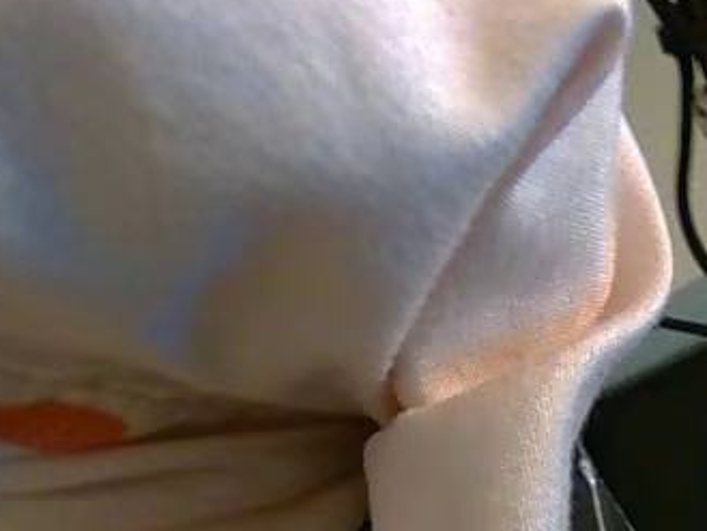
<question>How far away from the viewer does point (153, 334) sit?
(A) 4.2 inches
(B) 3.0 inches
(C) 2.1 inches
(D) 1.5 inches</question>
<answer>B</answer>
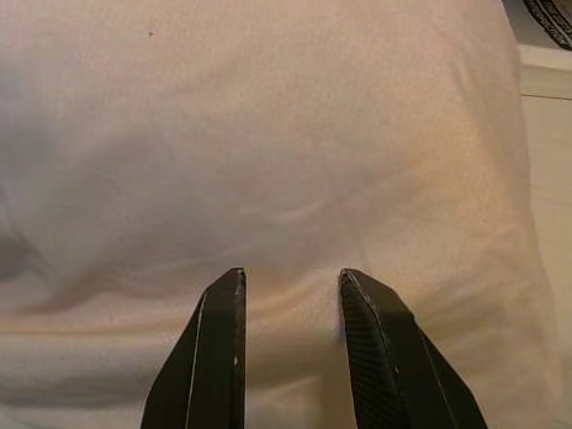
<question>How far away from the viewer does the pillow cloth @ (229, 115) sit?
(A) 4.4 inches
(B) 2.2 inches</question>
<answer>A</answer>
